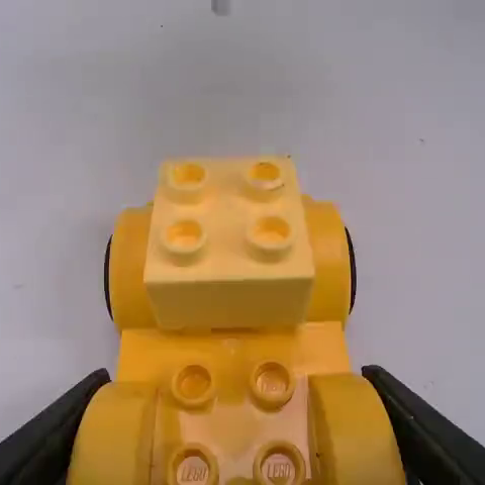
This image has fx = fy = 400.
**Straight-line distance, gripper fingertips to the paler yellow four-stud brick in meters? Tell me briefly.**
The fingertips are 0.039 metres from the paler yellow four-stud brick.

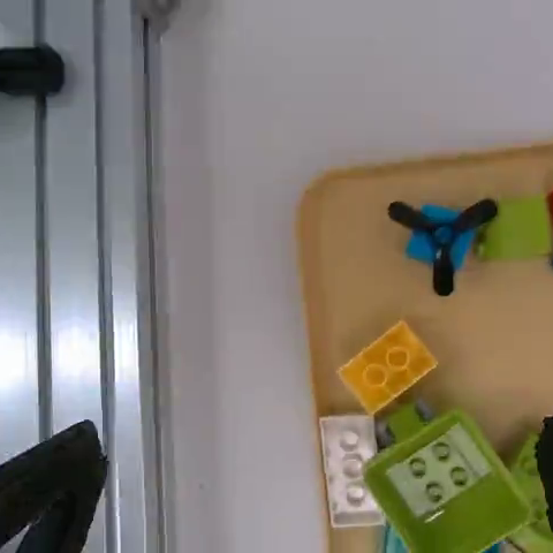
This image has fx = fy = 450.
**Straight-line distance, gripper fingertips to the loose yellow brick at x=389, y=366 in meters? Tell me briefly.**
The fingertips are 0.176 metres from the loose yellow brick at x=389, y=366.

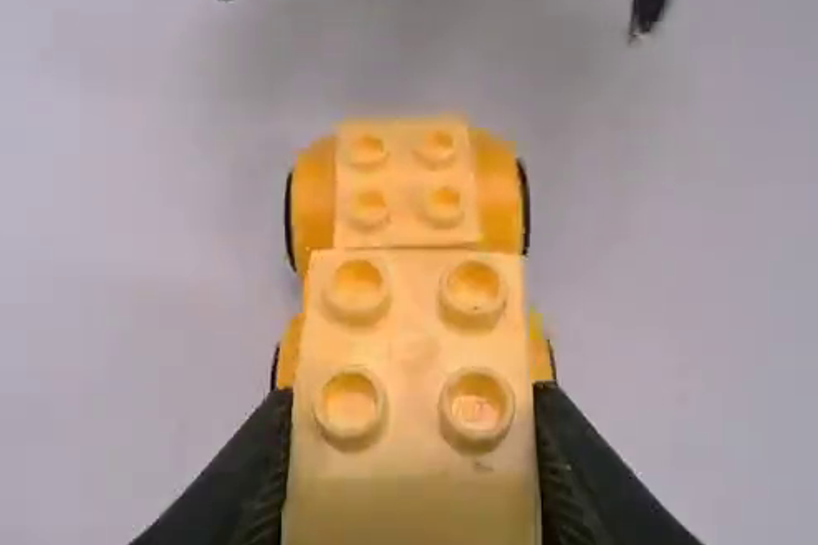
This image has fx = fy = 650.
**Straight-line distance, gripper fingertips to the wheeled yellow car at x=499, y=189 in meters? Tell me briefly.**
The fingertips are 0.052 metres from the wheeled yellow car at x=499, y=189.

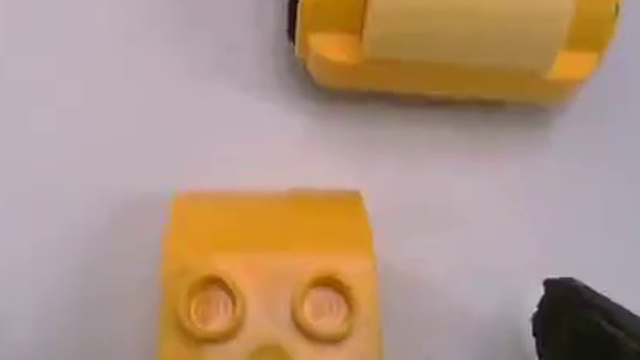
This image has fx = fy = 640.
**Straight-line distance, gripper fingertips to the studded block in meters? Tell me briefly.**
The fingertips are 0.008 metres from the studded block.

